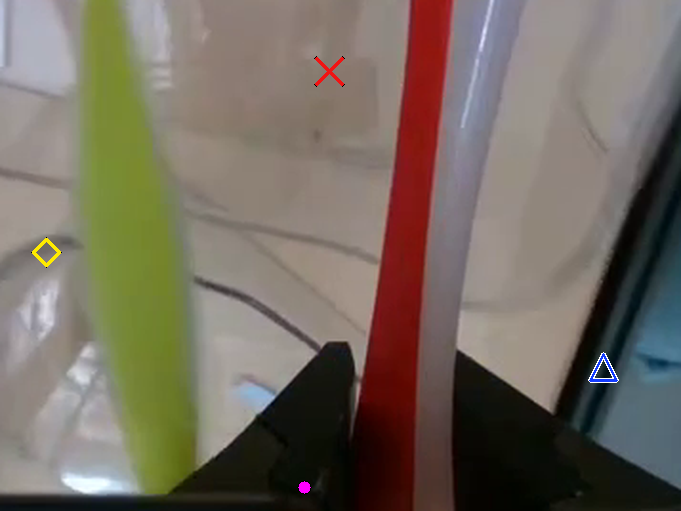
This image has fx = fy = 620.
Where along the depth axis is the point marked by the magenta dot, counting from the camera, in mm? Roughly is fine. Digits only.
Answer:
60
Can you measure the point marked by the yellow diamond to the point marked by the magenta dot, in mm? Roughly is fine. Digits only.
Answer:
212
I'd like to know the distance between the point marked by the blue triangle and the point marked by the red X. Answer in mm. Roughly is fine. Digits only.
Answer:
194
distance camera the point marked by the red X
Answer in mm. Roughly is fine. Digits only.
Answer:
234
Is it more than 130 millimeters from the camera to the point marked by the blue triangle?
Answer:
yes
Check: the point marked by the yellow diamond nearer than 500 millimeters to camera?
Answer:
yes
